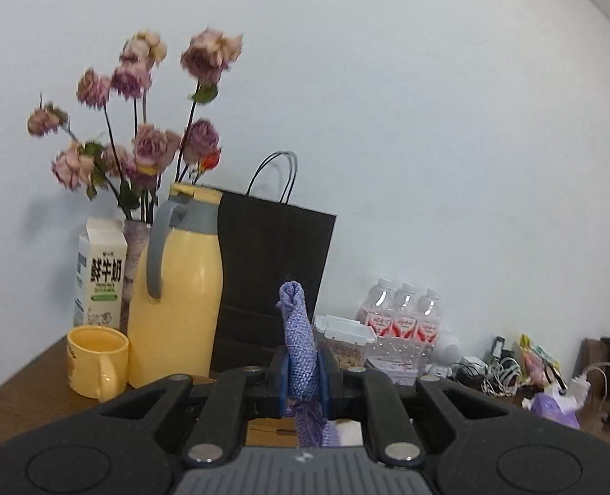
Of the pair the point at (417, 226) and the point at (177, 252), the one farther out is the point at (417, 226).
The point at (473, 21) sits 72.5 cm from the camera.
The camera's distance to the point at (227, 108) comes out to 66.3 cm.
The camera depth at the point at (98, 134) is 61.8 cm.
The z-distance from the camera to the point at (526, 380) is 71.9 cm.
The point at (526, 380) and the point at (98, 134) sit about 123.0 cm from each other.
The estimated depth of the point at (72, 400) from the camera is 34.2 cm.
